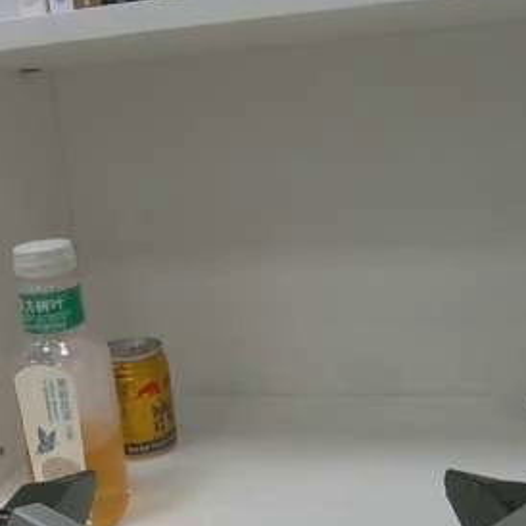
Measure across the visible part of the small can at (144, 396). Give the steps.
Actual span ≈ 9.6 cm
Edge pixels: (136, 338), (153, 452)
Apparent span = √((153 − 136)² + (452 − 338)²) = 115 px
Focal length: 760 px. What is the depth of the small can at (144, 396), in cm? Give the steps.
Distance = focal length × actual span ÷ apparent span = 760 × 9.6 ÷ 115 = 63.4 cm
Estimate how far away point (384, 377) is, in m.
0.716
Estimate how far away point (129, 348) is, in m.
0.632
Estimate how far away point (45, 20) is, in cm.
45.4
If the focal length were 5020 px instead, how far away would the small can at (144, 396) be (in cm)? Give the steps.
Distance = focal length × actual span ÷ apparent span = 5020 × 9.6 ÷ 115 = 419.1 cm
